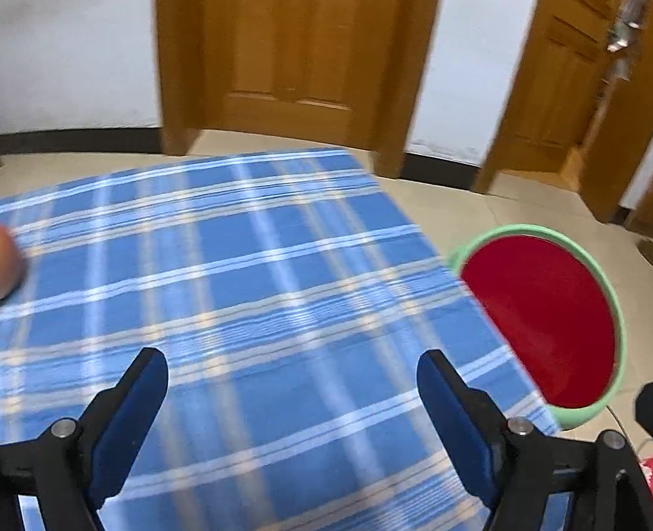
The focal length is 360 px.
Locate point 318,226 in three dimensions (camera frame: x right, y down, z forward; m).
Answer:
(-0.007, -0.036, 0.331)

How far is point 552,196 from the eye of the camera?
1.65 m

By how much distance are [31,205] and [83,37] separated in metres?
1.21

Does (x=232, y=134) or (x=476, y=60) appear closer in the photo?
(x=476, y=60)

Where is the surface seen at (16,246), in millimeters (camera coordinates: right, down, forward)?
(-251, -14, 215)

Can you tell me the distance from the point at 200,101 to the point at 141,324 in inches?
57.00

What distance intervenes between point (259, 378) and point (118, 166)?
1.42 m

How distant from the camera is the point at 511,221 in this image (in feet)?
4.60

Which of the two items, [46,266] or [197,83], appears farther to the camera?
[197,83]

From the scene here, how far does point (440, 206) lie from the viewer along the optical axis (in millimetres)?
1378

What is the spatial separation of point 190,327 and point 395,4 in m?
1.41

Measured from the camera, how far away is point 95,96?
114.8cm

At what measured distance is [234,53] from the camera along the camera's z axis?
1282 mm

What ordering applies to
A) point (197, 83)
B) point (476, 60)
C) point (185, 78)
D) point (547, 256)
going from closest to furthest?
point (547, 256), point (476, 60), point (185, 78), point (197, 83)

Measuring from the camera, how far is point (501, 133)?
50.57 inches

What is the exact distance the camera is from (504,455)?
6.7 centimetres

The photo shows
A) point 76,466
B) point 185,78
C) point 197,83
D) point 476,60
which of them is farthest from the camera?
point 197,83

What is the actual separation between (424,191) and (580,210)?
1.02 meters

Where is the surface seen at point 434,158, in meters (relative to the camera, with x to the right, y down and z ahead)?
(0.450, -0.431, 1.395)

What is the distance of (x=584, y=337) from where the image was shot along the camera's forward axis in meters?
0.38

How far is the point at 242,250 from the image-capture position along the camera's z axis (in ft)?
0.97

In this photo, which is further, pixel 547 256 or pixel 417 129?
pixel 417 129

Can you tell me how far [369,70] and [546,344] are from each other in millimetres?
1272
